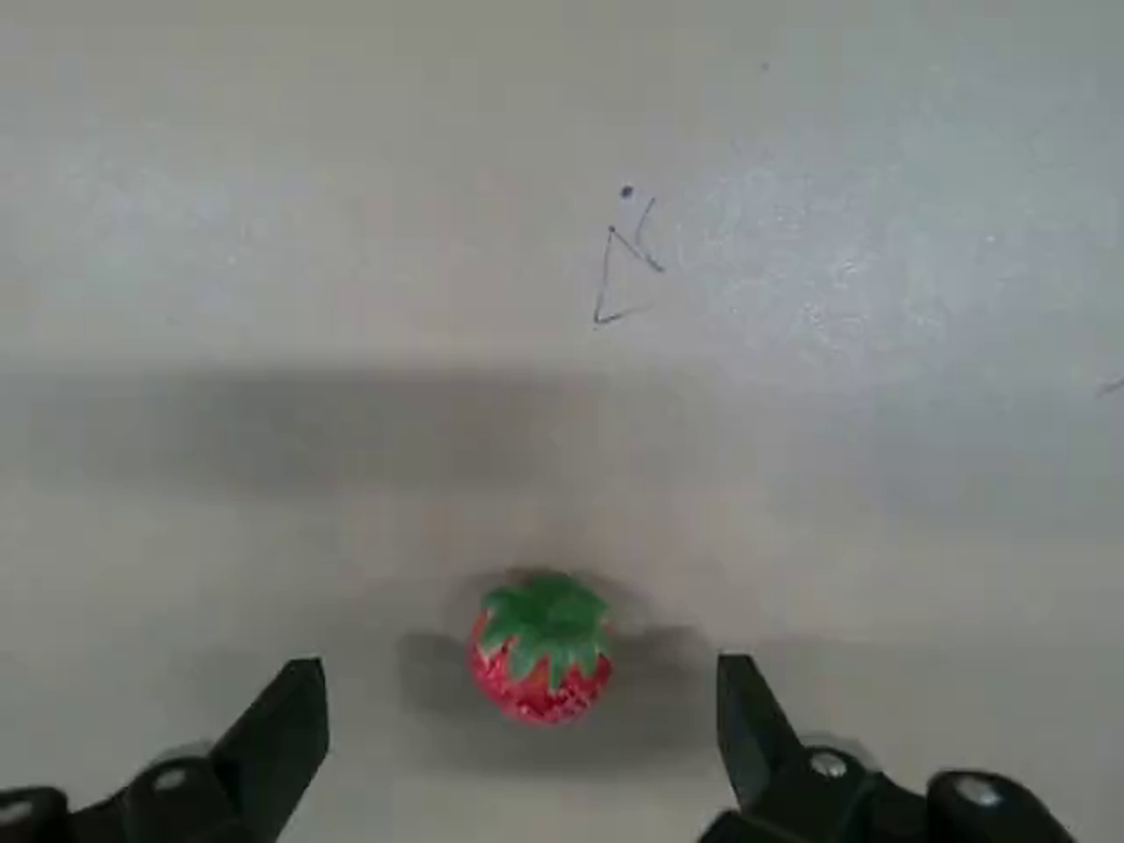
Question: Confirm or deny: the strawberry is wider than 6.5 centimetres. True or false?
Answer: False

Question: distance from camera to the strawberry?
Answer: Approximately 14.7 centimetres

